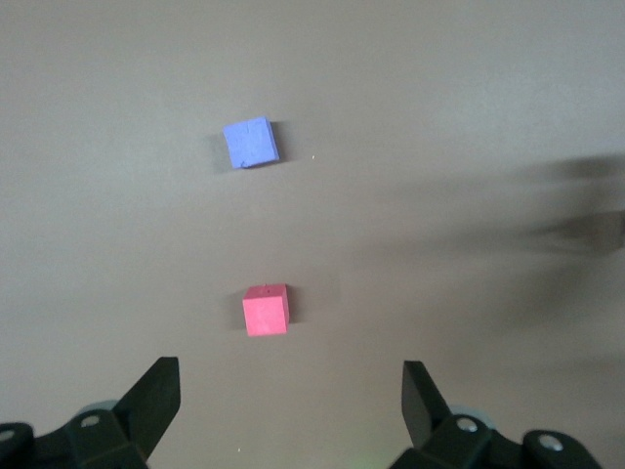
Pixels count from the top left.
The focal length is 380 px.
**if the gripper shifts left, is it moving away from the pinkish-red cube seen at (264, 311)? Format: JSON**
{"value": false}

**Which side of the jaws is the purple-blue cube seen at (249, 143) on in the picture, left or right? Format: JSON**
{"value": "left"}

**Vertically in the frame, which direction is the purple-blue cube seen at (249, 143) from the pinkish-red cube seen at (264, 311): down or up? Format: JSON**
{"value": "up"}

